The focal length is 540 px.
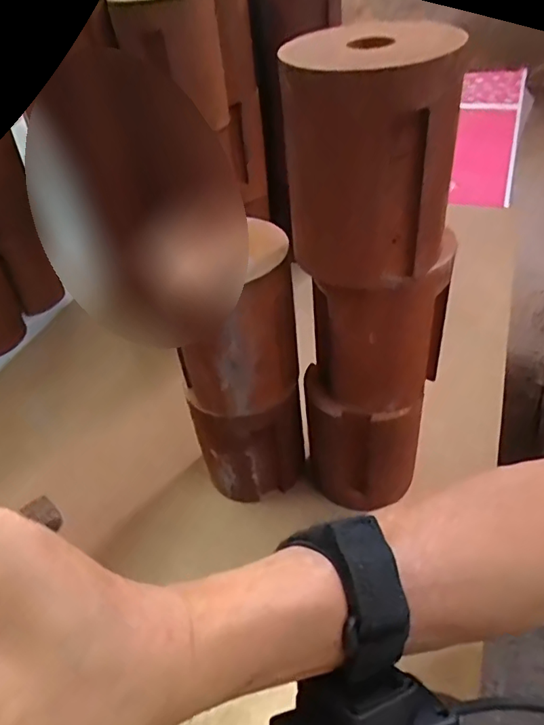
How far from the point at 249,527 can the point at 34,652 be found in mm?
282

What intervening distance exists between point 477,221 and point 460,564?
1.915 feet

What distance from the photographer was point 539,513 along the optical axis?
0.786 ft

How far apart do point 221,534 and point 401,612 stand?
0.226 metres

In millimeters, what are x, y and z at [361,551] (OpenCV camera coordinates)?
(34, 73, 205)

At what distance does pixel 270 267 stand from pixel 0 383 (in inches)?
15.02

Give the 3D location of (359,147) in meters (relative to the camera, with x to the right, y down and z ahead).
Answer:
(0.036, -0.090, 0.223)

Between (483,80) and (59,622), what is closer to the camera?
(59,622)

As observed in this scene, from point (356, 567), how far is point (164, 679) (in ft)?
0.258

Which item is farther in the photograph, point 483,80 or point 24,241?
point 483,80

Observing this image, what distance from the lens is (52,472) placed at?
46.5 cm

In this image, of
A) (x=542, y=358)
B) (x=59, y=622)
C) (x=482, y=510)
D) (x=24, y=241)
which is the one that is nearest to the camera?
(x=59, y=622)

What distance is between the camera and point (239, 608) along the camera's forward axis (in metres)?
0.179

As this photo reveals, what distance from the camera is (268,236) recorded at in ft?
1.026

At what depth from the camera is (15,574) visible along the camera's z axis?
13.2cm

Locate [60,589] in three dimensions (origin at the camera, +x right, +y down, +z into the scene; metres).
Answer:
(-0.055, 0.059, 0.139)

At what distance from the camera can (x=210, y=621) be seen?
0.172 metres

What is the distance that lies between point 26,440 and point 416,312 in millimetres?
376

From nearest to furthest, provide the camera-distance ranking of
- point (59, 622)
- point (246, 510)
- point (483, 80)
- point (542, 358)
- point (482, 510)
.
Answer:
point (59, 622), point (482, 510), point (246, 510), point (483, 80), point (542, 358)

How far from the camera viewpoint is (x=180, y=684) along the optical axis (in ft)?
0.517

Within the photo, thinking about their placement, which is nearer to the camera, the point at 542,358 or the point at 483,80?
the point at 483,80

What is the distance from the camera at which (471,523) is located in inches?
9.11

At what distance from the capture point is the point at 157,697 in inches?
5.90
